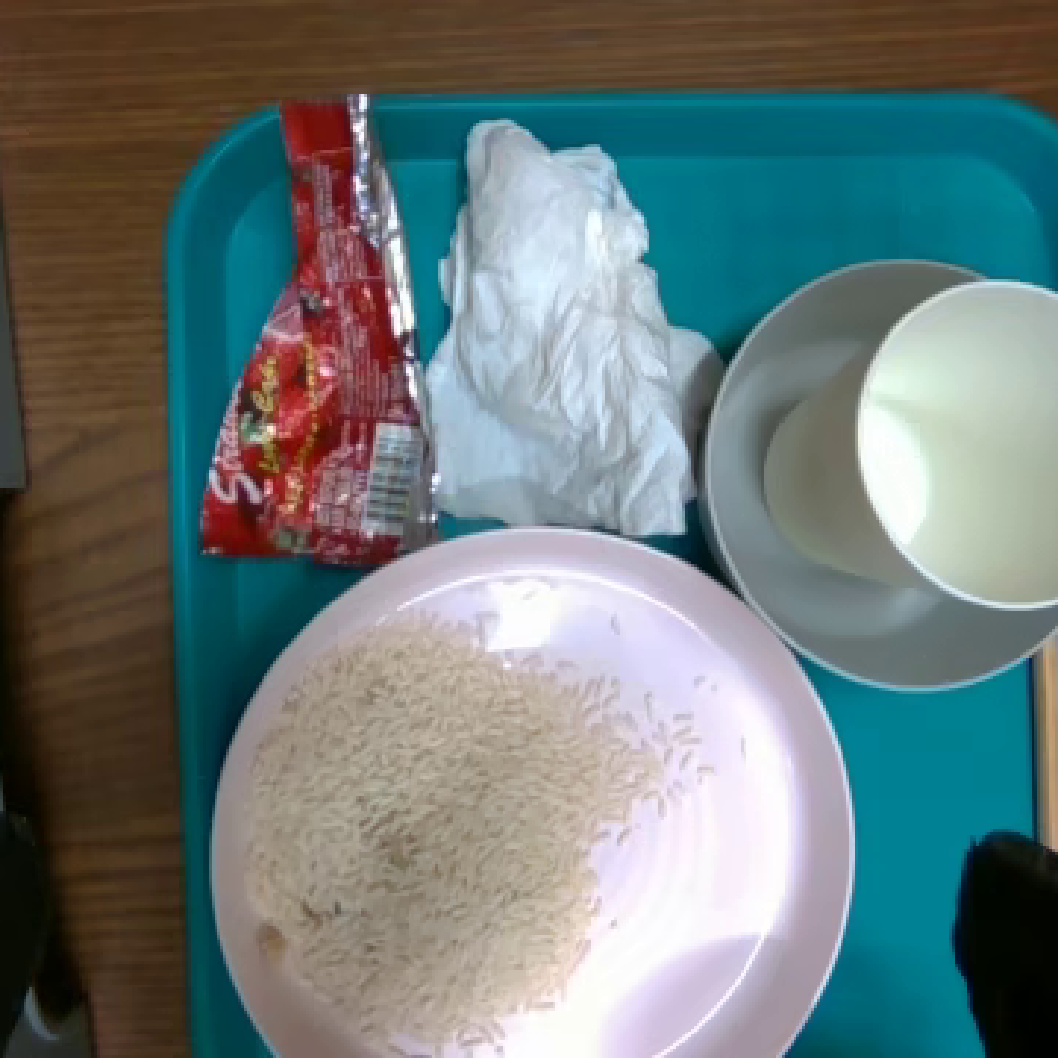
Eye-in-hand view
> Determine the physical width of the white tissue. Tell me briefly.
From the image, the width of the white tissue is estimated at 8.0cm.
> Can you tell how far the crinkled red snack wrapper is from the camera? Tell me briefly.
The distance between the lens and the crinkled red snack wrapper is 28.2cm.
